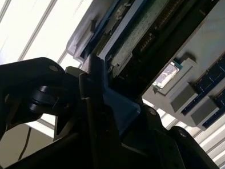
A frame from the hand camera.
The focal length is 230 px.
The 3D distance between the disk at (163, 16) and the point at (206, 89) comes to 16.7 centimeters.
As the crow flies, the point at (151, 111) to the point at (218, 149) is 27.6 centimeters.
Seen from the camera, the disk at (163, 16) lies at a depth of 12.0 centimeters.
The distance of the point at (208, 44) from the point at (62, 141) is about 22.5 centimeters.
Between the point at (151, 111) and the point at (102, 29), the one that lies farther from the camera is the point at (102, 29).
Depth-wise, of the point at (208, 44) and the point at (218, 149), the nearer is the point at (208, 44).
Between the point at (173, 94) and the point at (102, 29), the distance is 12.3 centimeters.
